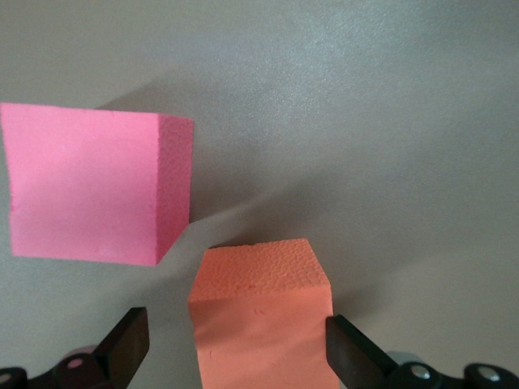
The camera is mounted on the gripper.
Robot: what's my move to the orange block at (x=260, y=308) in my own frame, on all axes?
Approximately 0.4 inches right, 0.7 inches up and 1.3 inches back.
